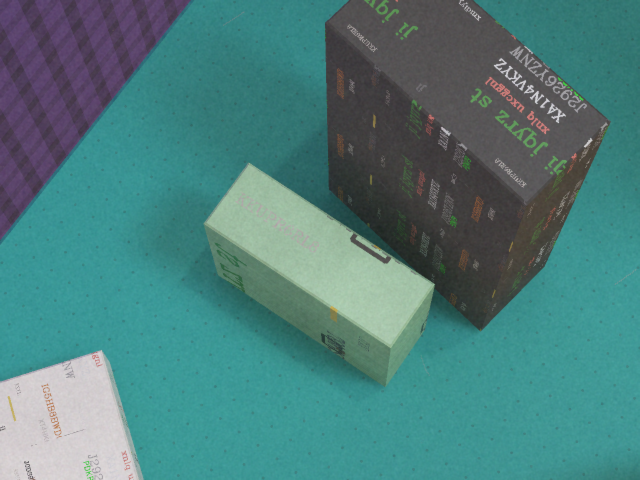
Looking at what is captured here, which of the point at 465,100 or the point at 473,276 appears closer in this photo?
the point at 465,100

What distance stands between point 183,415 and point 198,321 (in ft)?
0.127

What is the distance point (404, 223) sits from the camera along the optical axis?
624 mm

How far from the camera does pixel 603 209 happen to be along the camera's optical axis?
67.4 centimetres

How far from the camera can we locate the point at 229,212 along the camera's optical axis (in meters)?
0.597

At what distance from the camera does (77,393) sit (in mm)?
630

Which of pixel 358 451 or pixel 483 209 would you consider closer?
pixel 483 209

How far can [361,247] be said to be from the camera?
593 millimetres

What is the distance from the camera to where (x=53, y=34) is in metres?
1.408

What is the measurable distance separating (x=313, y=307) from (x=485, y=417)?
0.094 m

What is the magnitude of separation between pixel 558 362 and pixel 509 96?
18.2 cm

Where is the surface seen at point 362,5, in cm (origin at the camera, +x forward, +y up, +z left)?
(51.4, 7.4, -1.3)

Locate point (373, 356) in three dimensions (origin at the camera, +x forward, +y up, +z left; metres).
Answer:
(0.615, -0.044, -0.020)

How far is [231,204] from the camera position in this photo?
598 mm

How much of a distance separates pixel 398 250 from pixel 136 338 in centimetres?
11.2

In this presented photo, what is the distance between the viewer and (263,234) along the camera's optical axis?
59.5 centimetres

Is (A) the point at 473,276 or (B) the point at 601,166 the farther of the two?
(B) the point at 601,166
